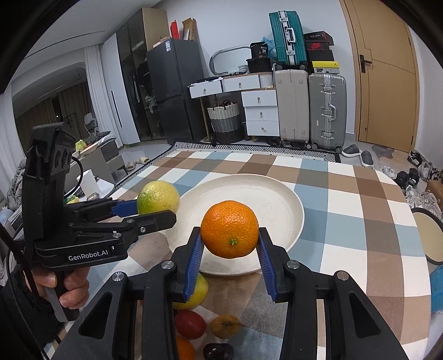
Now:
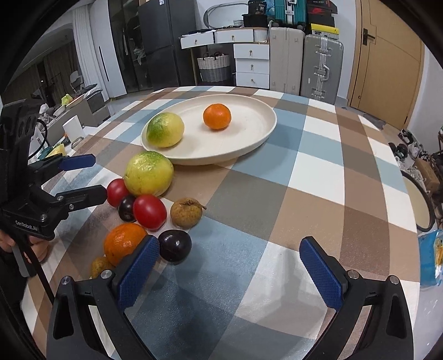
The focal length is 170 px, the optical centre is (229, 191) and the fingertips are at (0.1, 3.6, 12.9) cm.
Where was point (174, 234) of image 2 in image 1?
[217, 347]
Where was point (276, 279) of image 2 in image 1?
out of view
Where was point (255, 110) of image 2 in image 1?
[279, 193]
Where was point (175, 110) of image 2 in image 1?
[197, 193]
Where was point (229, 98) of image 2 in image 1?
[251, 178]
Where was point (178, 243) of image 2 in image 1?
[224, 356]
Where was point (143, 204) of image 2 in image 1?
[186, 320]
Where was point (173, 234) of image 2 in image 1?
[216, 347]
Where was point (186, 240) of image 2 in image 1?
[229, 350]
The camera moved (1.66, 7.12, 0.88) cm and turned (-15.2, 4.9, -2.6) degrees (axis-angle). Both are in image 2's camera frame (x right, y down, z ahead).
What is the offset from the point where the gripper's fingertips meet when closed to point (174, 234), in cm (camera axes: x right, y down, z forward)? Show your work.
In image 1: (217, 347)
Lens distortion: too large to triangulate
Depth ≈ 11.6 cm
Right of the camera ≈ -4.0 cm
Down from the camera ≈ 3.1 cm
From the fingertips = (right, down, depth) - fingertips = (-4.0, 3.1, 11.6) - (0.1, 3.6, 12.9) = (-4.1, -0.5, -1.3) cm
Is that point where the fingertips would close? maybe
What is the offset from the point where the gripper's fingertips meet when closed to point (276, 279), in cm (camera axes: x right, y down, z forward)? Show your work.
In image 1: out of view, so can't triangulate
Depth ≈ 11.2 cm
Right of the camera ≈ 3.5 cm
Down from the camera ≈ 6.5 cm
From the fingertips = (right, down, depth) - fingertips = (3.5, 6.5, 11.2) - (0.1, 3.6, 12.9) = (3.4, 2.9, -1.7) cm
Is that point where the fingertips would close? no
